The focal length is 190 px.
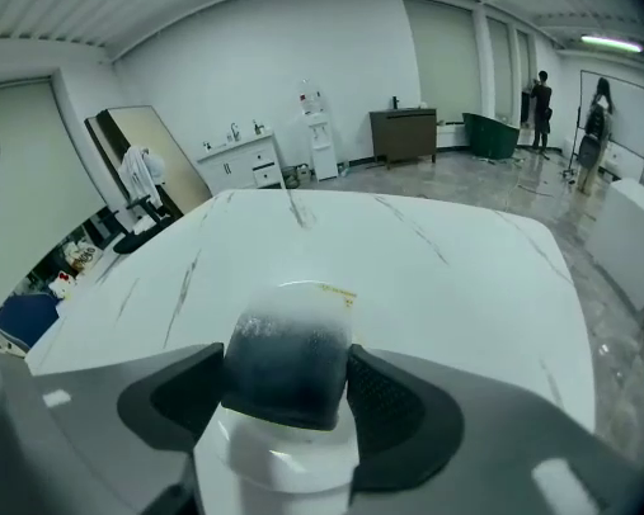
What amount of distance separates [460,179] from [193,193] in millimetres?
3536

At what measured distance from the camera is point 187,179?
2211mm

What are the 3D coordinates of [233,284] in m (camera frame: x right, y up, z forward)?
(-0.106, -0.034, 0.214)

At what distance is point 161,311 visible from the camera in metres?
0.187

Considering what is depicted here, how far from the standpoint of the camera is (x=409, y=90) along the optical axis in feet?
7.480

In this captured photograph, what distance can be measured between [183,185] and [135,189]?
0.845 metres

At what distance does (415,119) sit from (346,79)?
108.5 centimetres

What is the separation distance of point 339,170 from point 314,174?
1.243 feet

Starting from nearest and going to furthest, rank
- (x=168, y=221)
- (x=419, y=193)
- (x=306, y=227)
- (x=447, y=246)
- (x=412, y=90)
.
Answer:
1. (x=447, y=246)
2. (x=306, y=227)
3. (x=168, y=221)
4. (x=419, y=193)
5. (x=412, y=90)

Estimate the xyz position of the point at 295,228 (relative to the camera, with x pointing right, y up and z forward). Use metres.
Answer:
(-0.040, 0.044, 0.287)

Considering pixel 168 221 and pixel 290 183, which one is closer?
pixel 168 221

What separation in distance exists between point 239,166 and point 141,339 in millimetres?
2554

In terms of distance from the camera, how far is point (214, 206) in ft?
1.399

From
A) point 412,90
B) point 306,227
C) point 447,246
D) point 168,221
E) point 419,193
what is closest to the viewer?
point 447,246

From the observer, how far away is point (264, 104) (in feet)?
6.892

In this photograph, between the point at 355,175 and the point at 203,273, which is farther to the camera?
the point at 355,175

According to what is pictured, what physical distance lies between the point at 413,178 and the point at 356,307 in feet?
8.410

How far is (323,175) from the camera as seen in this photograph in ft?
8.460

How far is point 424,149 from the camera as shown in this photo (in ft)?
7.949

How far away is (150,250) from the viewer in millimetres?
312

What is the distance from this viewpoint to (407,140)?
7.620 feet

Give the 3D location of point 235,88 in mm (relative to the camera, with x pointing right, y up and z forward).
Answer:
(-1059, 2283, 1875)

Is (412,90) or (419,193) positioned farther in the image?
(412,90)
